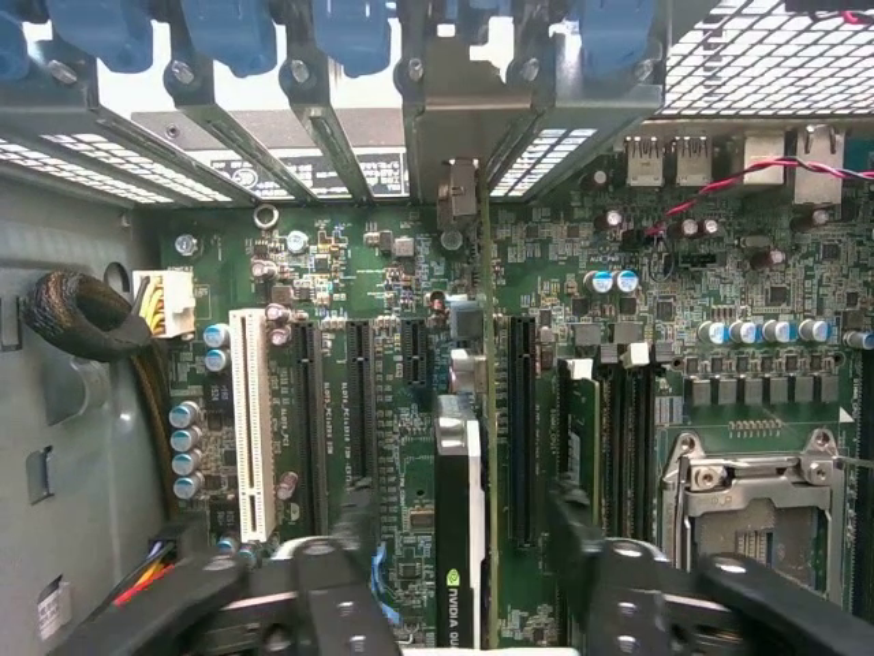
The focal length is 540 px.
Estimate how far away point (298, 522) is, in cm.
21.2
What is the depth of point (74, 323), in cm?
14.2
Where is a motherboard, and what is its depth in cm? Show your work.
Position in the image: (675, 369)
Opposite edges: (177, 431), (862, 380)
Size in the image = √((862 − 177)² + (431 − 380)²) = 687 px
True size ≈ 27.0 cm
Distance from the camera = focal length × true size ÷ size in the image = 540 × 27.0 ÷ 687 = 21.2 cm
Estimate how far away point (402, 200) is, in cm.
20.0
